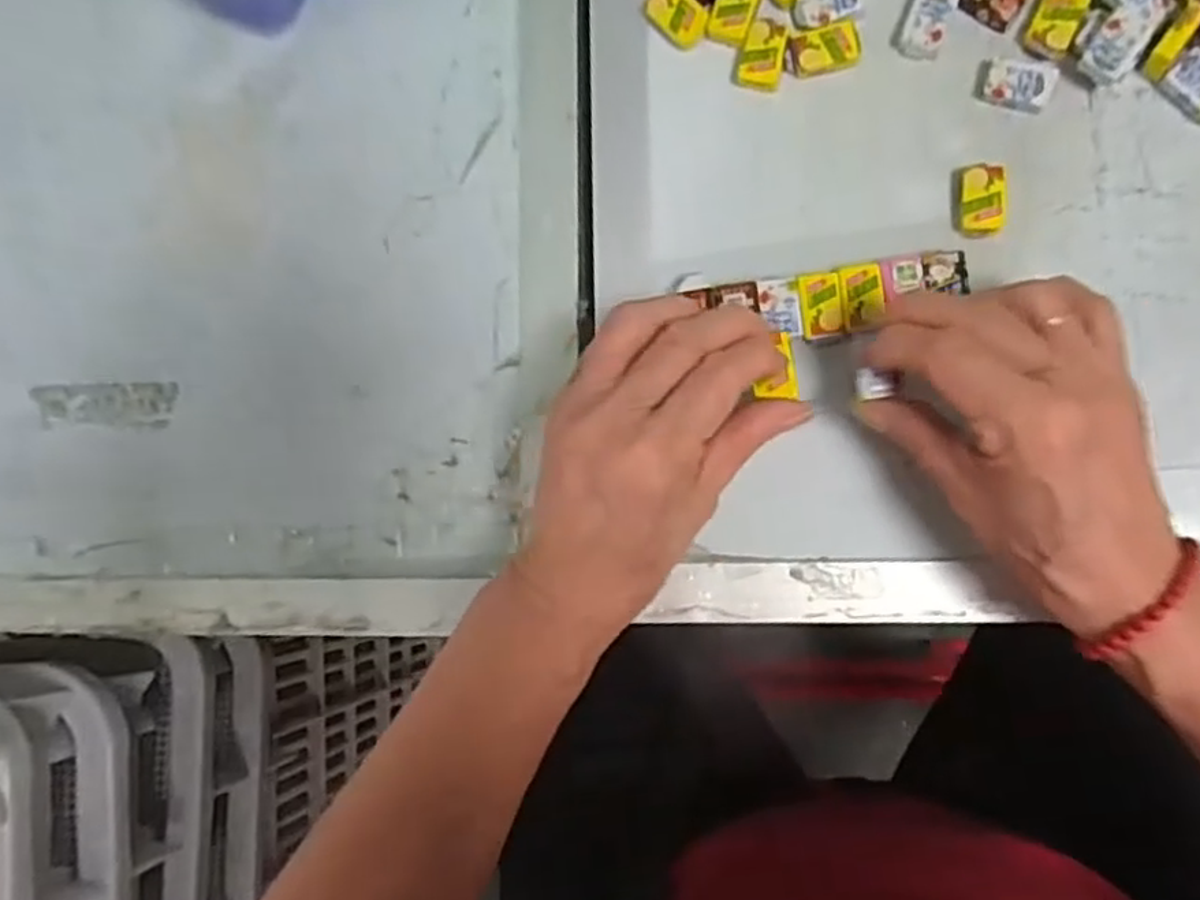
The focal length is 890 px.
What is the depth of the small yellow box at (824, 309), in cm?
36.1
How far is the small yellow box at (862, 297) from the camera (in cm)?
35.9
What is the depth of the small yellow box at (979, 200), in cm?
35.6
